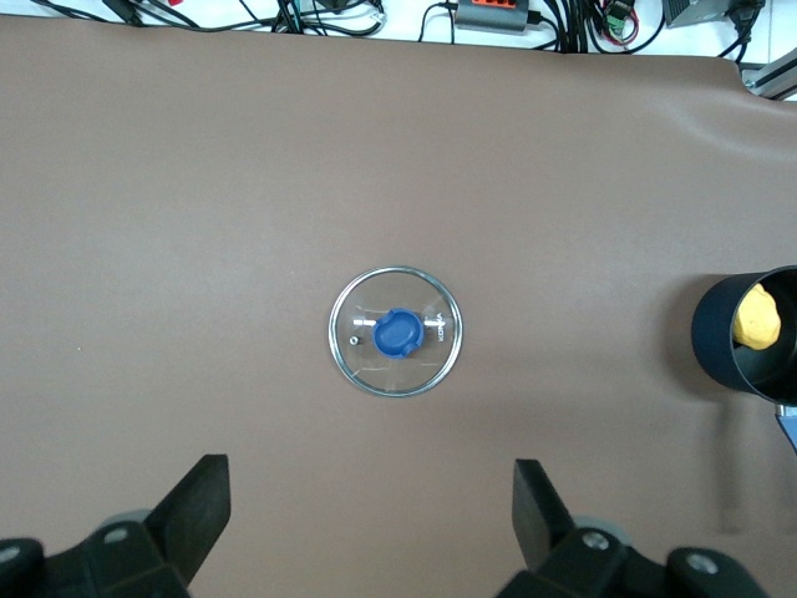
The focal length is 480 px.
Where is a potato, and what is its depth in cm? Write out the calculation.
Location: (757, 315)
Edge pixels: (746, 345), (771, 295)
Size in pixels = √((771 − 746)² + (345 − 295)²) = 56 px
Actual size ≈ 7.4 cm
Depth = focal length × actual size / size in pixels = 480 × 7.4 / 56 = 63.4 cm
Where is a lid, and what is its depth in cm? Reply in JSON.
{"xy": [396, 330], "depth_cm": 58.2}
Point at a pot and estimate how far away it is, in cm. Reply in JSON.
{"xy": [729, 343], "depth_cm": 57.8}
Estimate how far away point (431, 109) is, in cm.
64.2
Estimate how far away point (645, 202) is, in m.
0.655
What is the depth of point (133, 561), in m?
0.098
